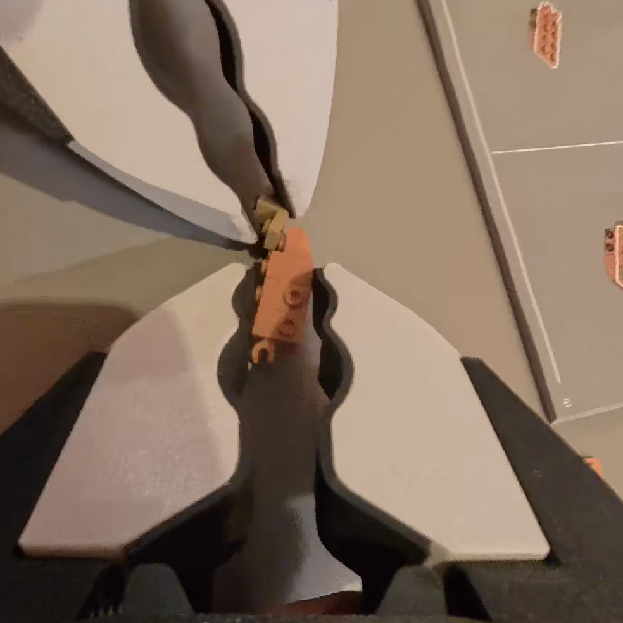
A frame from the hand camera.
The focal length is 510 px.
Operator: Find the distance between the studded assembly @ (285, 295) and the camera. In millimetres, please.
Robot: 135 millimetres from the camera.
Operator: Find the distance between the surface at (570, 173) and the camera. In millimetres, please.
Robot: 191 millimetres from the camera.
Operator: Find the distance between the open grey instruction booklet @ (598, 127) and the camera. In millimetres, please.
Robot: 199 millimetres from the camera.
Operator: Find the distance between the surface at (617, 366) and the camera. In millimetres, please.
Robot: 177 millimetres from the camera.
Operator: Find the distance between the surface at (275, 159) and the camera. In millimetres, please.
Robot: 124 millimetres from the camera.
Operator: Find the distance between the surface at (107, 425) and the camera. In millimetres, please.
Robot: 78 millimetres from the camera.
